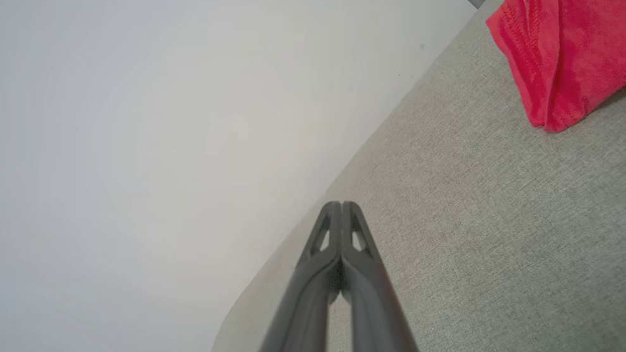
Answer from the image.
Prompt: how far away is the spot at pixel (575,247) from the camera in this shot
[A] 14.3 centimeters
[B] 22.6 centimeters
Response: A

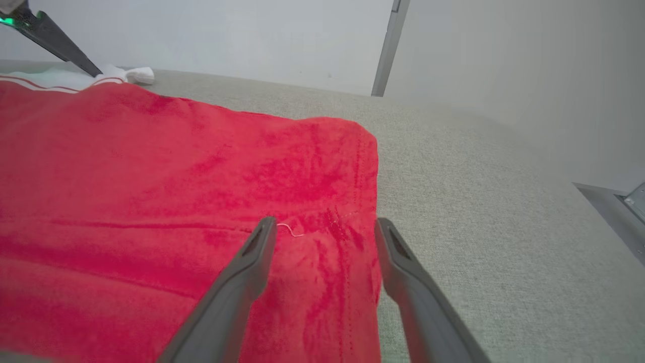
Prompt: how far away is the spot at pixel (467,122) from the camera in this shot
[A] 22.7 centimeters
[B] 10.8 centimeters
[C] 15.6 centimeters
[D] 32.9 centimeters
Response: D

